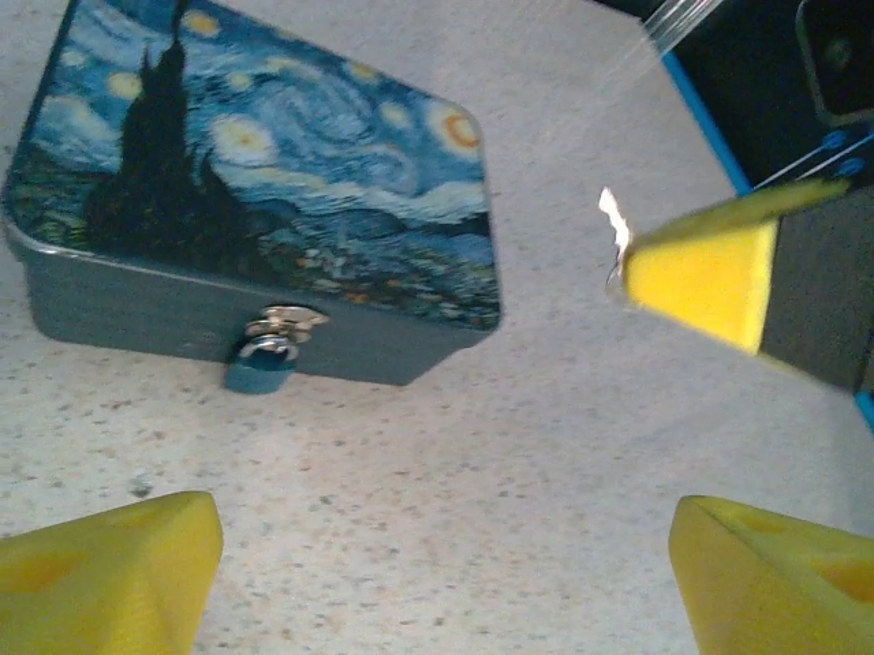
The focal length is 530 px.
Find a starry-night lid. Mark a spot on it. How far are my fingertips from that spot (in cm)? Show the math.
Where the fingertips would meet: at (444, 521), depth ≈ 9.3 cm
Starry-night lid: at (198, 139), depth ≈ 18.5 cm
Ahead = object depth - fingertip depth = 18.5 - 9.3 = 9.2 cm
Right of the fingertips ≈ -8.5 cm
Down from the fingertips ≈ -10.0 cm
Total distance = sqrt(ahead^2 + right^2 + down^2) = sqrt(9.2^2 + (-8.5)^2 + (-10.0)^2) = 16.0 cm
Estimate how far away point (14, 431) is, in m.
0.185
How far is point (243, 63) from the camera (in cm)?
20.9
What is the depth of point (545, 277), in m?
0.372
